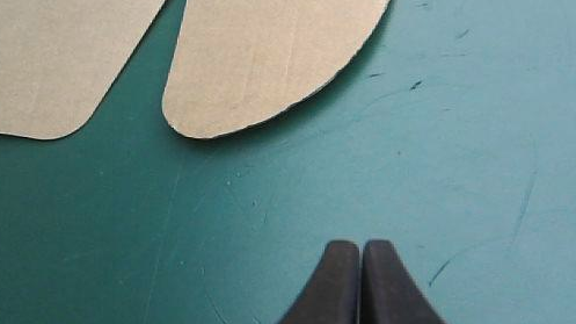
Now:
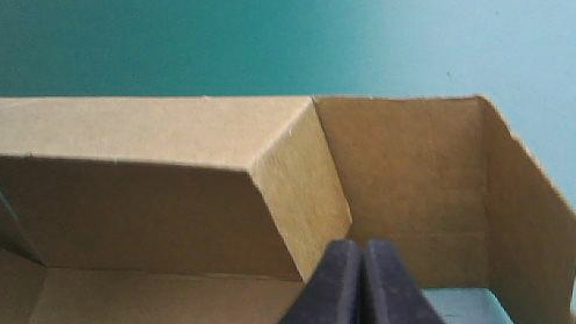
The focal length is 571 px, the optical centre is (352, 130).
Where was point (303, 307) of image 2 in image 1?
on the gripper
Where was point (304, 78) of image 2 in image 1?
out of view
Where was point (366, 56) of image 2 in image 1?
out of view
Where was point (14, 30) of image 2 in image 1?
out of view
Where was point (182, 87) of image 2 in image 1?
out of view
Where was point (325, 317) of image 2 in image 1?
on the gripper
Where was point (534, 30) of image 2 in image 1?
out of view
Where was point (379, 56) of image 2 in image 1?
out of view
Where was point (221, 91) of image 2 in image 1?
out of view
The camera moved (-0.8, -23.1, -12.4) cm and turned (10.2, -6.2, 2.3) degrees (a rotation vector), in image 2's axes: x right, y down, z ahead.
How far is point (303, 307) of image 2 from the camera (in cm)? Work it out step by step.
In image 1: it moves with the camera, so can't triangulate
Depth by eye ≈ 9.0 cm
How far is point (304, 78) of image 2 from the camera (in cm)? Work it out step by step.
In image 1: out of view, so can't triangulate
Depth by eye ≈ 57.5 cm
